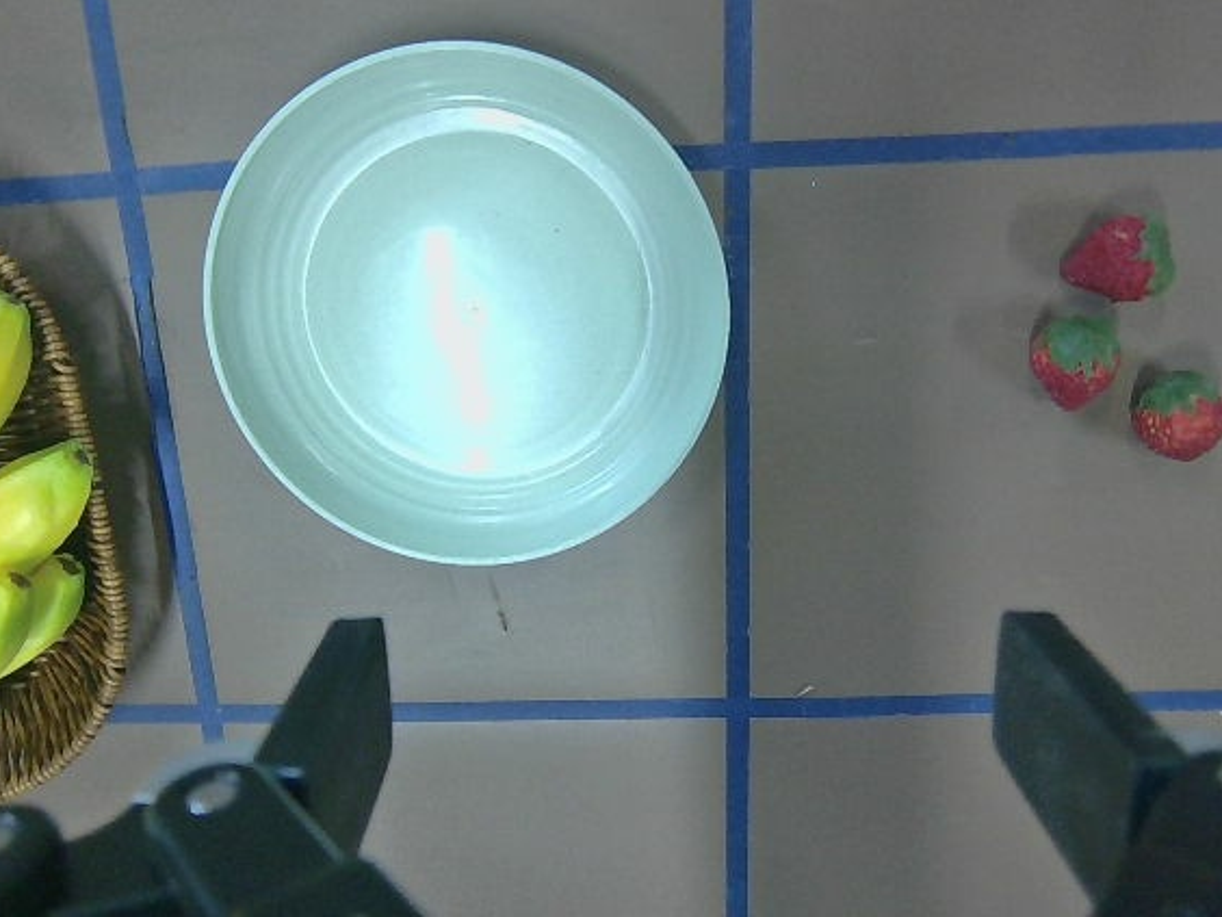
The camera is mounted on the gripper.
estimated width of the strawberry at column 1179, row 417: 3 cm
